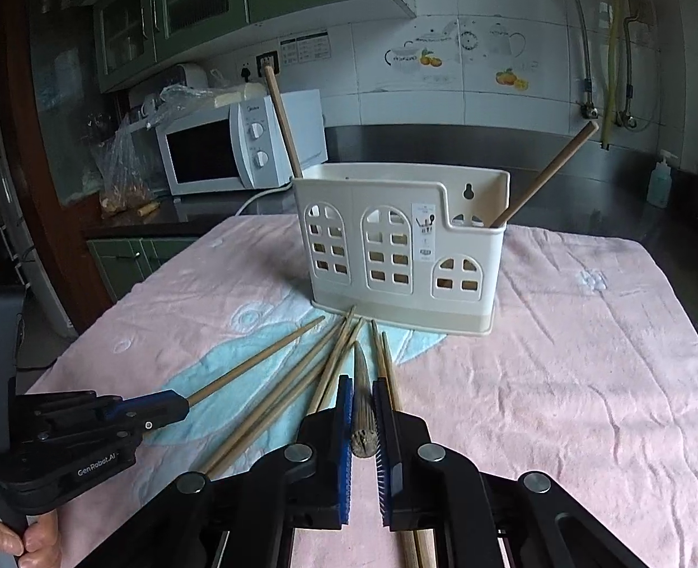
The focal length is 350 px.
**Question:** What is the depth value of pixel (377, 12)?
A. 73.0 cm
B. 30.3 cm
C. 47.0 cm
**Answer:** A

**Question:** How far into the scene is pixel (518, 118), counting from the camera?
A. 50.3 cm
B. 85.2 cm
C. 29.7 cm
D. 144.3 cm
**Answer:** B

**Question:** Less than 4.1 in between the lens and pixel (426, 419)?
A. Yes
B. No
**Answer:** B

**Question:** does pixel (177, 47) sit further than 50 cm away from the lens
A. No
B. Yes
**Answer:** B

